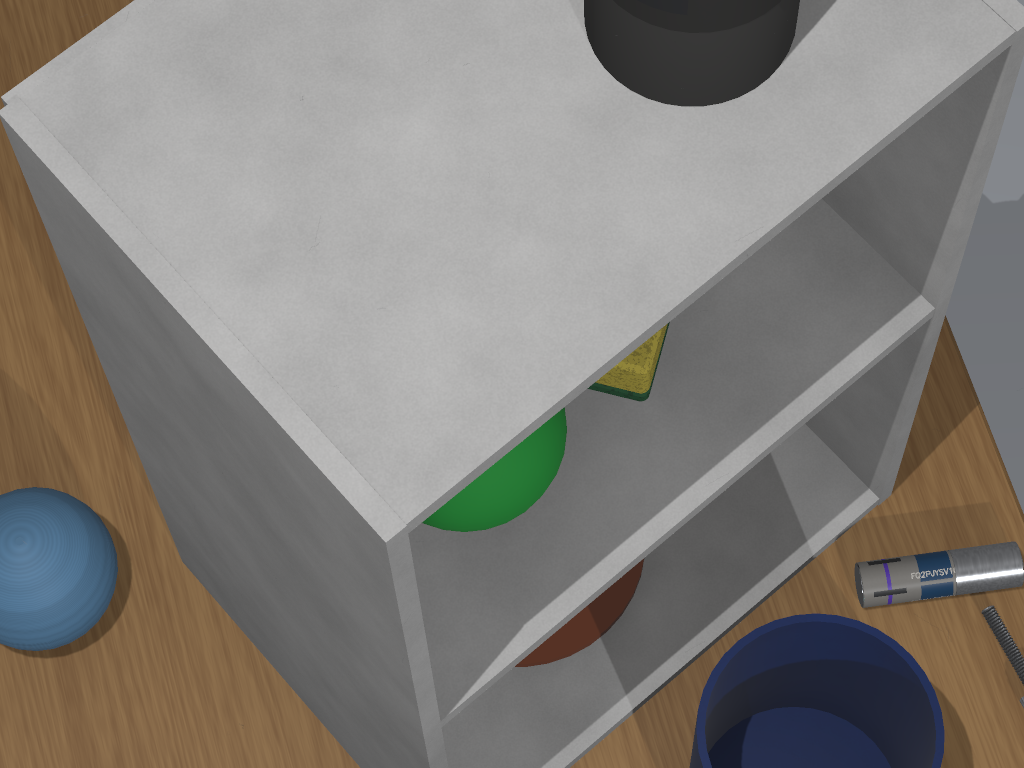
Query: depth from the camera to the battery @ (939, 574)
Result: approximately 41.9 in
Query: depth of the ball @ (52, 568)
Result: approximately 40.5 in
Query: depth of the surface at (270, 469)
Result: approximately 30.1 in
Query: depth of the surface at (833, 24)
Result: approximately 29.6 in
